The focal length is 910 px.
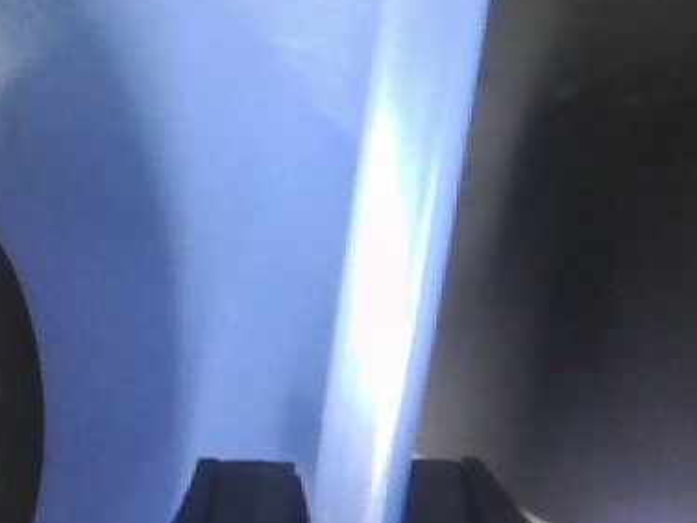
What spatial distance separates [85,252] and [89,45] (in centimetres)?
3.9

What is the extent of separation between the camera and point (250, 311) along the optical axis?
0.485ft

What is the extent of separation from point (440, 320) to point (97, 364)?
155mm

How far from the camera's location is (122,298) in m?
0.171

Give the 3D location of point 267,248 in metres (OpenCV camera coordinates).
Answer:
(-0.013, -0.002, 0.145)

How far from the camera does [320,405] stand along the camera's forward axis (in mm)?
133

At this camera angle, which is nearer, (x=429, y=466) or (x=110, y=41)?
(x=429, y=466)

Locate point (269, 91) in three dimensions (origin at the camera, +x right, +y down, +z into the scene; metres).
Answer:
(-0.012, -0.026, 0.140)

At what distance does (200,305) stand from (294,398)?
0.092ft

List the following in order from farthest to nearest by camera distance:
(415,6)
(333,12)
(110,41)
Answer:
(110,41) > (333,12) > (415,6)

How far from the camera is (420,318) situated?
0.091 metres

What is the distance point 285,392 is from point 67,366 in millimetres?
62

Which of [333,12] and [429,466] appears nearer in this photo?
[429,466]

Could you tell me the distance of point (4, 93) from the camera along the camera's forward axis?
7.28 inches

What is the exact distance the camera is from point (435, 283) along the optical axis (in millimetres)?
92

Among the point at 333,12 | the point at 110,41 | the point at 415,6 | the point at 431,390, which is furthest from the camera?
the point at 431,390

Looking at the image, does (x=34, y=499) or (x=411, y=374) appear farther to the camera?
(x=34, y=499)

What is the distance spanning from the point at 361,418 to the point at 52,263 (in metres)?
0.111

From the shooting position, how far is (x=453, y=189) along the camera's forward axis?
0.091 meters

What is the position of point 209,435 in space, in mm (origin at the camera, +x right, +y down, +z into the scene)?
(-24, 30, 155)

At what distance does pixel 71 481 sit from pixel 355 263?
11.0 cm

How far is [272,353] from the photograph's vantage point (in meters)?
0.143

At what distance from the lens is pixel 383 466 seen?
0.090 metres
